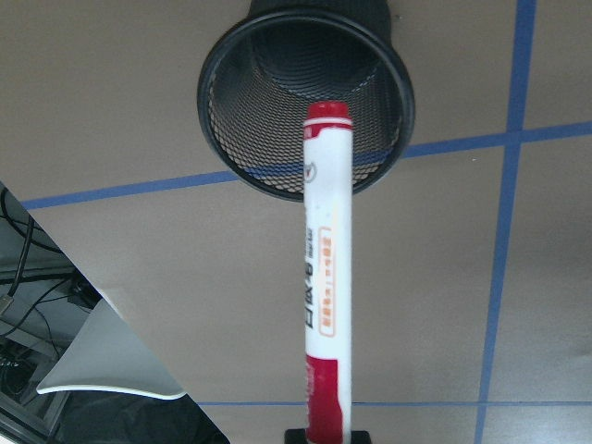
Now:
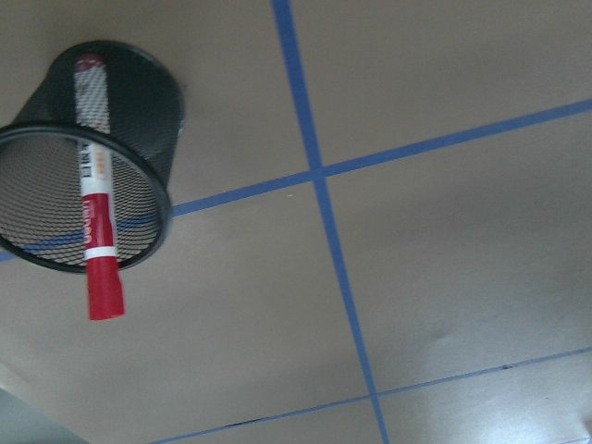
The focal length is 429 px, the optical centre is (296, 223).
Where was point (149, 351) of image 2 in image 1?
[269, 308]
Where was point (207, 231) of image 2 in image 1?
[369, 189]
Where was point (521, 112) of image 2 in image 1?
out of view
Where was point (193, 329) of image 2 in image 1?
hidden
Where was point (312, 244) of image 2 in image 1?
[477, 221]
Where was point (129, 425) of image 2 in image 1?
[227, 380]
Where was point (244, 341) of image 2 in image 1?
[367, 317]
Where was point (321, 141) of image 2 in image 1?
[532, 98]
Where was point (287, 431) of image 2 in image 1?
[377, 421]
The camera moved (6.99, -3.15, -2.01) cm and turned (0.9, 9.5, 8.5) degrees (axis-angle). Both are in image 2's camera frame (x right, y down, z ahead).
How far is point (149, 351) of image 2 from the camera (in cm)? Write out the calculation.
In image 1: (269, 308)
Lens distortion: small
Corrected for the turn = (269, 308) rotated by (-0.9, -9.5, -8.5) degrees = (210, 325)
Shift in x = 210 − 149 = 61 px
Pixels from centre = 210 − 296 = -86 px
Depth = (focal length × move right − pixels from centre × move ahead) ÷ shift = (429 × 6.99 − (-86) × (-2.01)) ÷ 61 = (2998.71 − 172.86) ÷ 61 = 2825.85 ÷ 61 = 46.3 cm
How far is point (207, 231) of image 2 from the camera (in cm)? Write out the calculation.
In image 1: (369, 189)
Lens distortion: small
Corrected for the turn = (369, 189) rotated by (-0.9, -9.5, -8.5) degrees = (292, 191)
Shift in x = 292 − 207 = 85 px
Pixels from centre = 292 − 296 = -4 px
Depth = (focal length × move right − pixels from centre × move ahead) ÷ shift = (429 × 6.99 − (-4) × (-2.01)) ÷ 85 = (2998.71 − 8.04) ÷ 85 = 2990.67 ÷ 85 = 35.2 cm
